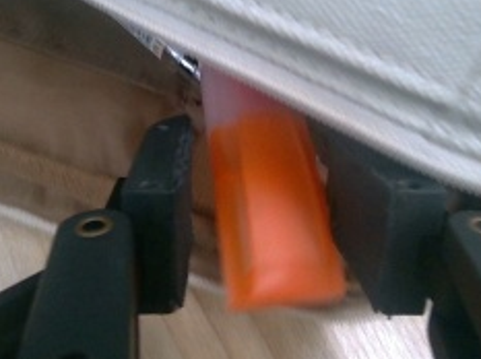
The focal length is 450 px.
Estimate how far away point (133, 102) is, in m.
0.139
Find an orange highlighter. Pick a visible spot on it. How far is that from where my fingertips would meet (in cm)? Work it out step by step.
Where the fingertips would meet: pixel (257, 151), depth ~ 11.2 cm
Orange highlighter: pixel (281, 263), depth ~ 7.6 cm
Forward = object depth - fingertip depth = 7.6 - 11.2 = -3.6 cm
Right of the fingertips ~ 0.1 cm
Down from the fingertips ~ 1.7 cm
Total distance = sqrt(forward**2 + right**2 + down**2) = sqrt((-3.6)**2 + 0.1**2 + 1.7**2) = 4.0 cm
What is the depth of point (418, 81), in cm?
6.9
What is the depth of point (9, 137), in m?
0.134
